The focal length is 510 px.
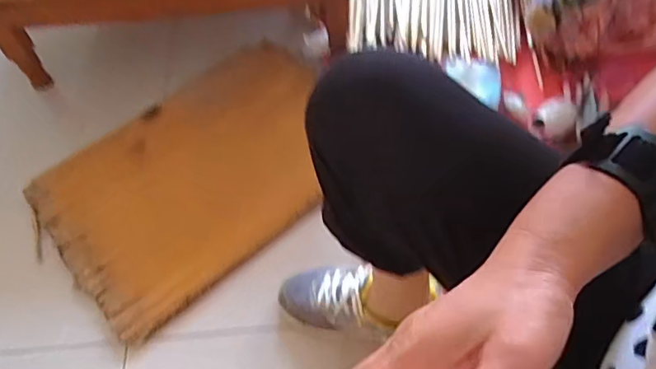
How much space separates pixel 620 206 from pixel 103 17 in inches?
38.54

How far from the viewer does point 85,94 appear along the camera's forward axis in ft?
3.705

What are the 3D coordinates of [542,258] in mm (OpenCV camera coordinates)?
(106, 37, 253)

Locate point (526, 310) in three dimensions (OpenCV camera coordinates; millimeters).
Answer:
(91, 58, 234)

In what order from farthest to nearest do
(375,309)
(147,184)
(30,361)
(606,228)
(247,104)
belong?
(247,104) → (147,184) → (30,361) → (375,309) → (606,228)

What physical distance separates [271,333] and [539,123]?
2.011 ft

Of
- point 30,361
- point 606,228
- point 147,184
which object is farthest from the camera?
point 147,184

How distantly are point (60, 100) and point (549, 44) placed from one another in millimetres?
1032

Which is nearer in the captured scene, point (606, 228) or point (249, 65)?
point (606, 228)

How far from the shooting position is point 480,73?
3.430ft

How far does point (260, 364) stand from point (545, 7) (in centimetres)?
92.5

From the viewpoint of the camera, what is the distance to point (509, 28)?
1.122 metres

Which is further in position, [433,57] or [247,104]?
[433,57]

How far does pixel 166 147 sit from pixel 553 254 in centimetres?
81.0

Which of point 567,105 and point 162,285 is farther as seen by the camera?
point 567,105

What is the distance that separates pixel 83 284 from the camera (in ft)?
2.645

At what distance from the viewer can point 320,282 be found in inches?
30.31

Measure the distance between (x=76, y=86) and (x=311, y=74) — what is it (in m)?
0.514

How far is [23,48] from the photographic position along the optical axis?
965 millimetres

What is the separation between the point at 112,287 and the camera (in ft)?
2.629

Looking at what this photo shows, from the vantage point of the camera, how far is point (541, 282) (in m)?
0.244

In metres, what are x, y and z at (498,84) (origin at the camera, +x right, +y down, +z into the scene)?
(0.346, -0.203, 1.037)

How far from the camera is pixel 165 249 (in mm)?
830
